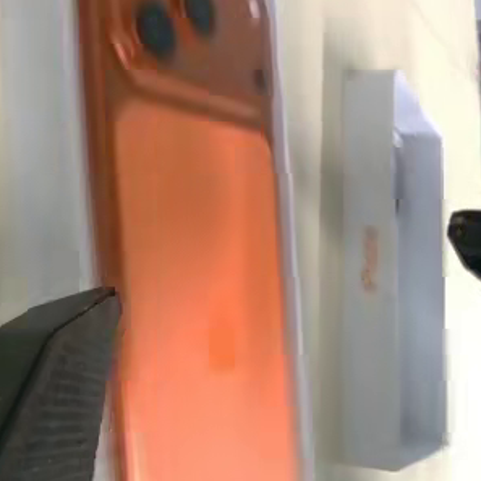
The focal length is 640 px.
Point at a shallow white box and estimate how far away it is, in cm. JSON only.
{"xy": [395, 392], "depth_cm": 28.9}
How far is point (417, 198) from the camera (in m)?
0.37
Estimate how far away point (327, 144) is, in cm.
30.1
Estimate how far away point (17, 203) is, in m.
0.14
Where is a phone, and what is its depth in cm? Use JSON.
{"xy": [172, 15], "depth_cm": 15.6}
